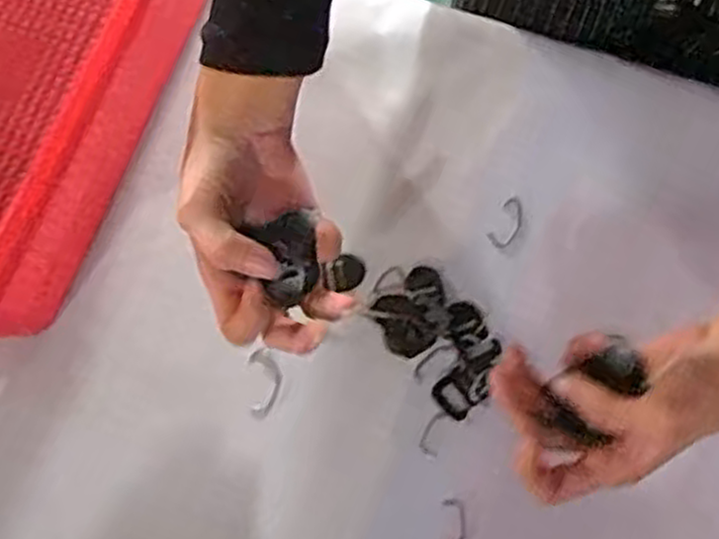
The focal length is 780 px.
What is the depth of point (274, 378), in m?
0.470
